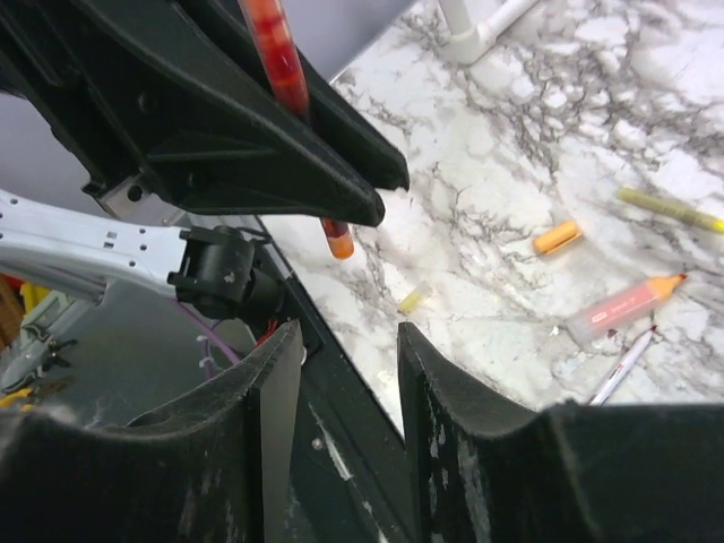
Depth estimate for pixel (390, 490), please. Report lengths in millimetres. Leave out the unit.
Answer:
417
What's the camera's distance to pixel (330, 257) in millimetres? Leave out the unit.
Answer:
550
I need to know which of pixel (157, 348) and pixel (591, 29) is farther from the camera.
Answer:
pixel (157, 348)
Measure how much further back pixel (128, 402) is relative to pixel (388, 362). Report lengths in millimetres. Leave out the unit.
Answer:
143
How far is it from pixel (390, 490) over to pixel (128, 402) in millimetres? Leave out the unit.
Answer:
403
Straight-line distance, pixel (591, 29) to pixel (157, 348) in millimetres? Leave out the unit.
Answer:
683
Is pixel (97, 225) nearer than 670 millimetres to the camera or not? (yes/no)
Answer:
yes
